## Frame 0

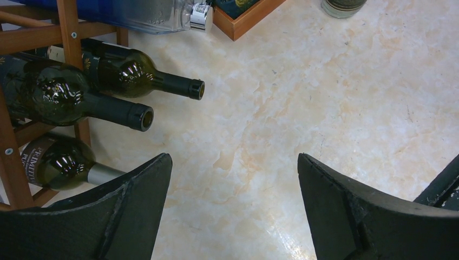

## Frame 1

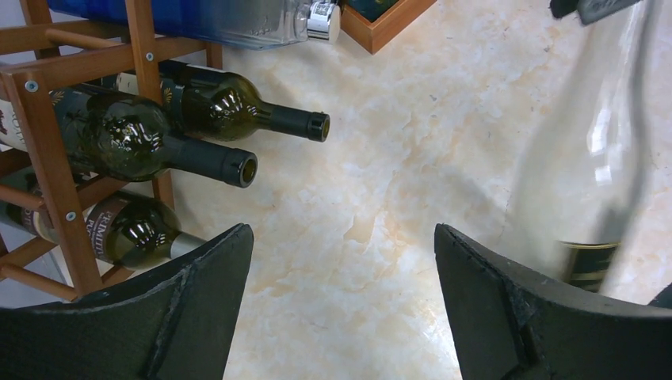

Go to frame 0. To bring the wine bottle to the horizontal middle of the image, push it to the right.
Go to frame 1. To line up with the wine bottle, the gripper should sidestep left.
